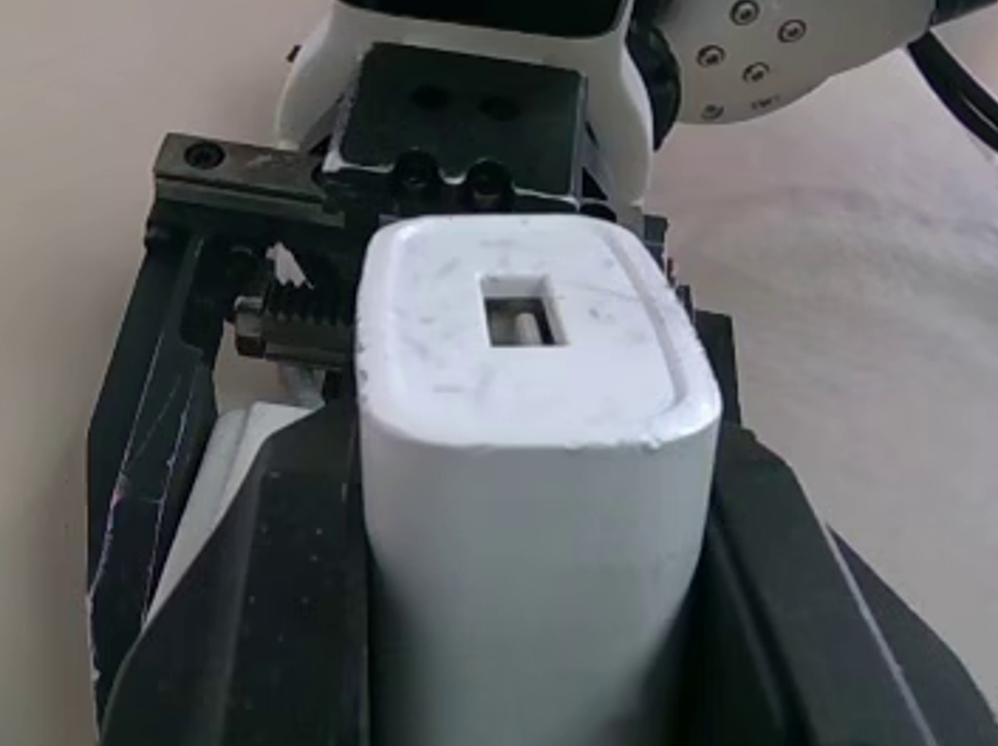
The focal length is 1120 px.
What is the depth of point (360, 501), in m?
0.08
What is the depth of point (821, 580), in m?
0.07
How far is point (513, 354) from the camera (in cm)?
7.2
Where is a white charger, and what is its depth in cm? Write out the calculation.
Pixel: (541, 572)
Edges: (376, 589), (690, 581)
Span in pixels = √((690 − 376)² + (589 − 581)²) = 314 px
Real span ≈ 2.0 cm
Distance from the camera = focal length × real span / span in pixels = 1120 × 2.0 / 314 = 7.1 cm
